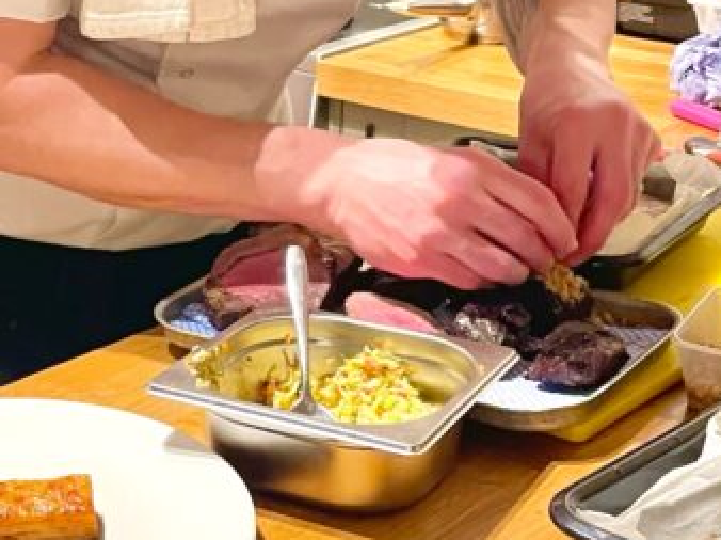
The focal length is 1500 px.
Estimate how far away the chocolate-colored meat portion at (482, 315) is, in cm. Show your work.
Edge pixels: (375, 297), (585, 287)
Real size ≈ 18.2 cm
Apparent size = √((585 − 375)² + (297 − 287)²) = 210 px
Distance from the camera = focal length × real size / apparent size = 1500 × 18.2 / 210 = 130.0 cm
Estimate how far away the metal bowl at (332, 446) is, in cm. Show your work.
Edge pixels: (151, 382), (458, 435)
Real size ≈ 22.5 cm
Apparent size = √((458 − 151)² + (435 − 382)²) = 312 px
Distance from the camera = focal length × real size / apparent size = 1500 × 22.5 / 312 = 108.2 cm
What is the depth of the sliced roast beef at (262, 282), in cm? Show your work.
Edge pixels: (206, 280), (357, 262)
Real size ≈ 13.0 cm
Apparent size = √((357 − 206)² + (280 − 262)²) = 152 px
Distance from the camera = focal length × real size / apparent size = 1500 × 13.0 / 152 = 128.3 cm
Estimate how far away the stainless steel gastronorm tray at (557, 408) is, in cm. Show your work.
Edge pixels: (511, 433), (667, 306)
Real size ≈ 15.9 cm
Apparent size = √((667 − 511)² + (433 − 306)²) = 201 px
Distance from the camera = focal length × real size / apparent size = 1500 × 15.9 / 201 = 118.7 cm
